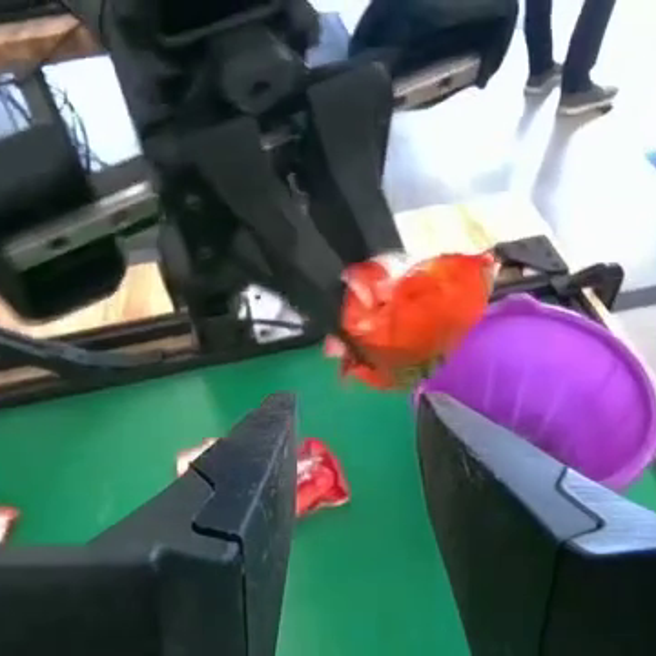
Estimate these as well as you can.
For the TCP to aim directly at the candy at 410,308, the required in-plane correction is 12 mm to the right and 10 mm up.
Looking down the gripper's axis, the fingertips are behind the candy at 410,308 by 36 mm.
